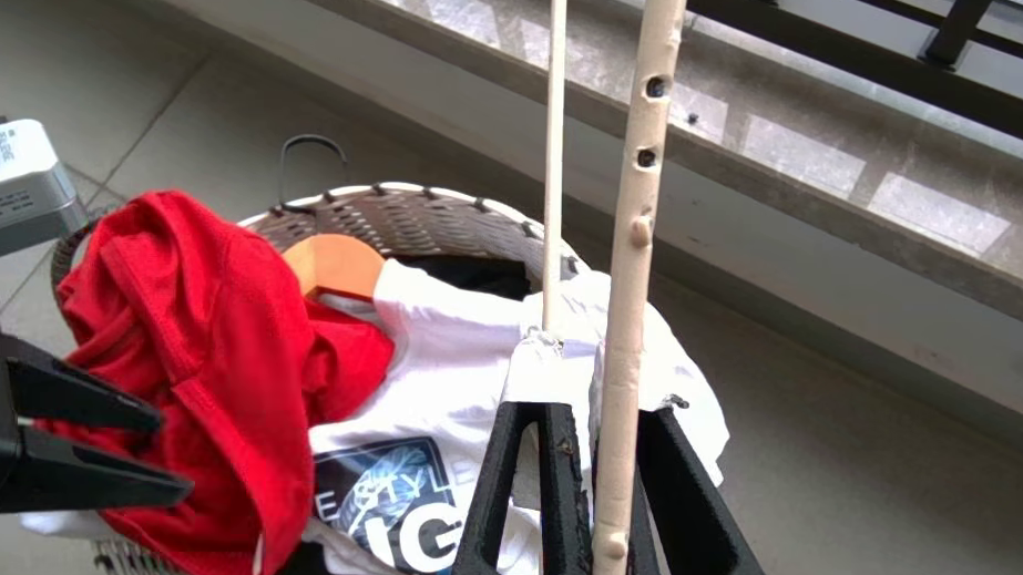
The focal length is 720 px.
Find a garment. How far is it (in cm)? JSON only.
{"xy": [255, 365], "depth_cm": 40.4}
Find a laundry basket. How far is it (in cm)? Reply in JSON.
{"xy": [408, 218], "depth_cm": 52.5}
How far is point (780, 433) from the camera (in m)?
0.751
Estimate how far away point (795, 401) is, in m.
0.756
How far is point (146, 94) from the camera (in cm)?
100.6
